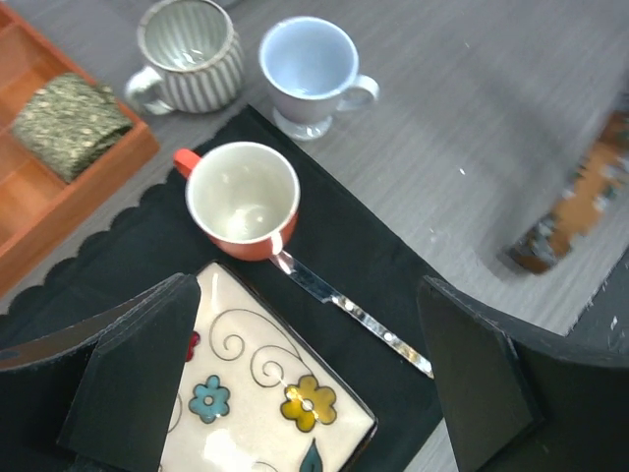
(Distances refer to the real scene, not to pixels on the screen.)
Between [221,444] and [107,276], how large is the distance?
182 millimetres

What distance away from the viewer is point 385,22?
47.4cm

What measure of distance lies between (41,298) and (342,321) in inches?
10.91

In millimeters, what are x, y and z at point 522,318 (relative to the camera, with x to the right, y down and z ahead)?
(212, 82, 392)

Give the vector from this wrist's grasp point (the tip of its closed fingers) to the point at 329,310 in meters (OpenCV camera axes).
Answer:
(0.017, 0.050, 0.217)

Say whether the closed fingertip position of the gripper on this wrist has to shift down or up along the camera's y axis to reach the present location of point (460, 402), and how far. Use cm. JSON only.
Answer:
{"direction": "down", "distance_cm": 2.8}

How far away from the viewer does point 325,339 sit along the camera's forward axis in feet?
1.175

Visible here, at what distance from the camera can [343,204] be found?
0.398 meters

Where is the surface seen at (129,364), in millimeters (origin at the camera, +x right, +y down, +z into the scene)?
(-46, 31, 94)

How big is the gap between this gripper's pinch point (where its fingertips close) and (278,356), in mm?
214

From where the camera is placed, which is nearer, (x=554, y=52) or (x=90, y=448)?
(x=90, y=448)

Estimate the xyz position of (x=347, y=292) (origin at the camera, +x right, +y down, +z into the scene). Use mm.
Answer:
(31, 52, 373)

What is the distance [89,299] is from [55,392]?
0.326 m

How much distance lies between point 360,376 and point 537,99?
1.281 ft

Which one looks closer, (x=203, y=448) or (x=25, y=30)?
(x=203, y=448)

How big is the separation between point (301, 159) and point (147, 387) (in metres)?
0.329

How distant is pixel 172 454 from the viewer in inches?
12.51

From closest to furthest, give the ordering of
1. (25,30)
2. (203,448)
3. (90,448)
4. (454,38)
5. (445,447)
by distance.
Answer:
(90,448), (203,448), (445,447), (25,30), (454,38)

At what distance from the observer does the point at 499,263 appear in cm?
40.6

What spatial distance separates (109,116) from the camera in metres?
0.332

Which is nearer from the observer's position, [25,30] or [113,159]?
[113,159]

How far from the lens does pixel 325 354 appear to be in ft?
1.161

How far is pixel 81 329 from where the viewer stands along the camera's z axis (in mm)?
90

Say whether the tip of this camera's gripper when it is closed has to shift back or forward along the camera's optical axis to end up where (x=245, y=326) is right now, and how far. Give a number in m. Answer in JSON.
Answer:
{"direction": "forward", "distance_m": 0.198}

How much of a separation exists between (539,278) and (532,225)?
0.194 ft

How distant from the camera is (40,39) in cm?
37.1

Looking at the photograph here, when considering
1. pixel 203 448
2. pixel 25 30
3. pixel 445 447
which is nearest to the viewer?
pixel 203 448
